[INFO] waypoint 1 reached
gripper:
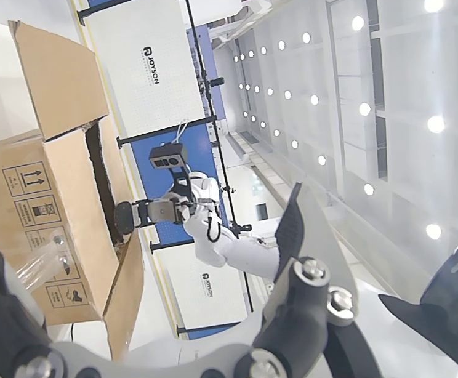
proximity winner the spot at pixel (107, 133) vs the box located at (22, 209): The box located at (22, 209).
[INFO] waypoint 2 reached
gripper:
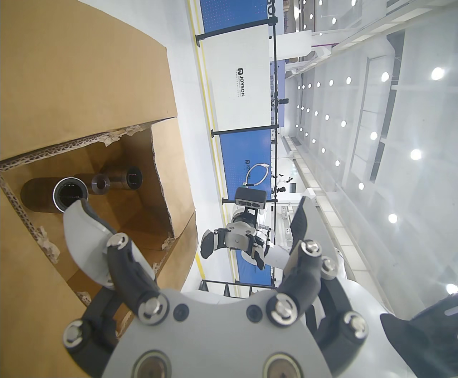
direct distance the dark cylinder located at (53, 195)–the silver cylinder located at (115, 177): 0.4 feet.
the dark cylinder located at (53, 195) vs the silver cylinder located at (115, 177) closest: The dark cylinder.
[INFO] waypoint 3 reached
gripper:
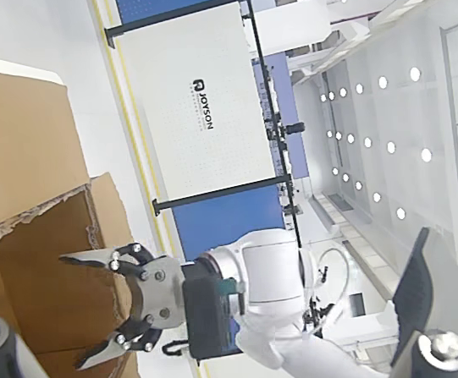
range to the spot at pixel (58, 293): 1.7 feet.
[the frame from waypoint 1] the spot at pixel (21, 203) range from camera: 0.9 feet.
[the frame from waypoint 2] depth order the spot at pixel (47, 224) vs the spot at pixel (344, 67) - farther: The spot at pixel (344, 67).
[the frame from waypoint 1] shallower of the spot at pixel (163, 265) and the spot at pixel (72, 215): The spot at pixel (72, 215).
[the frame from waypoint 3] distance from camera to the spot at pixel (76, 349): 1.8 feet.
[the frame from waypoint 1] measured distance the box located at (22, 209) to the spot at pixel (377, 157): 20.1 feet.
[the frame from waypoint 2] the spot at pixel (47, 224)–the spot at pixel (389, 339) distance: 2.2 feet.
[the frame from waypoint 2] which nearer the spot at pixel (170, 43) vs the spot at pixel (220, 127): The spot at pixel (170, 43).
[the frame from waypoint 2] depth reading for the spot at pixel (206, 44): 7.9 feet.
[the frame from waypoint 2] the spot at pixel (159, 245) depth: 1.1 feet.
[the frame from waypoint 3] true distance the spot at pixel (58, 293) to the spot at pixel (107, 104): 8.2 feet.
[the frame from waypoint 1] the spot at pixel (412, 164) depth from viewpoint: 16.7 feet.
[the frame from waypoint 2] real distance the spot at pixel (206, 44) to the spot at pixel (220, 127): 3.9 feet.
